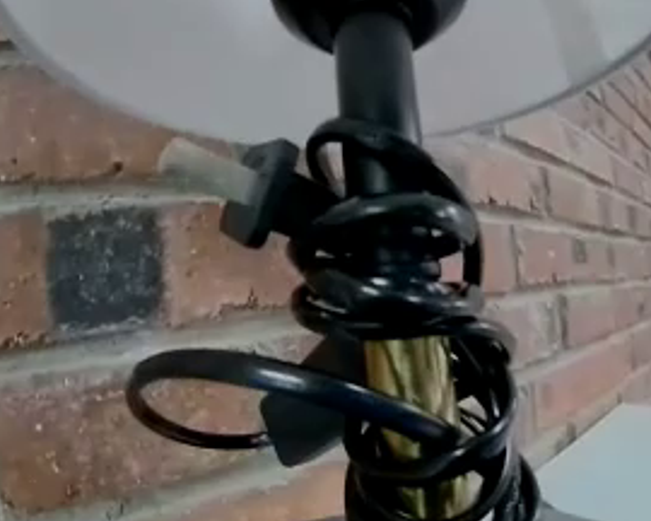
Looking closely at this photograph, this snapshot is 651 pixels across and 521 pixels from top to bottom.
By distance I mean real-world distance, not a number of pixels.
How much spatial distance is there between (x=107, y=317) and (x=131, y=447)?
1.90 inches

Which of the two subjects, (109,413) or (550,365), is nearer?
(109,413)

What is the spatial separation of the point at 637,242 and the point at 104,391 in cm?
56.9

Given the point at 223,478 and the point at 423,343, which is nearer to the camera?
the point at 423,343

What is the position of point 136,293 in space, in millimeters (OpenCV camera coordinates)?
(-72, 10, 140)

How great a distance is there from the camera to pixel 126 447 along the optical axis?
0.126 m

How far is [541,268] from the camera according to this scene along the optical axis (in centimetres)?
25.6

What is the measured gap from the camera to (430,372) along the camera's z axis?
0.074m

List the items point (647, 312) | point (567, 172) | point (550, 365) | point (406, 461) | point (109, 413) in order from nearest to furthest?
1. point (406, 461)
2. point (109, 413)
3. point (550, 365)
4. point (567, 172)
5. point (647, 312)

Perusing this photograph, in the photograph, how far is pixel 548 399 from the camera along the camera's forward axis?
23.7 cm

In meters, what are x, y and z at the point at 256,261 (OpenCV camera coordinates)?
(-0.029, 0.000, 0.162)

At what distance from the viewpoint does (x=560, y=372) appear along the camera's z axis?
24.9 cm

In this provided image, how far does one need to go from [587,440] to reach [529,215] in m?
0.210

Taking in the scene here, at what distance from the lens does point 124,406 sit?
13.0cm

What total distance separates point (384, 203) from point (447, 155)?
0.171 meters

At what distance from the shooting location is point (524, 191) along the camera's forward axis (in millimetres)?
261

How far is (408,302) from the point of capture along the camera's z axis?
0.074 meters
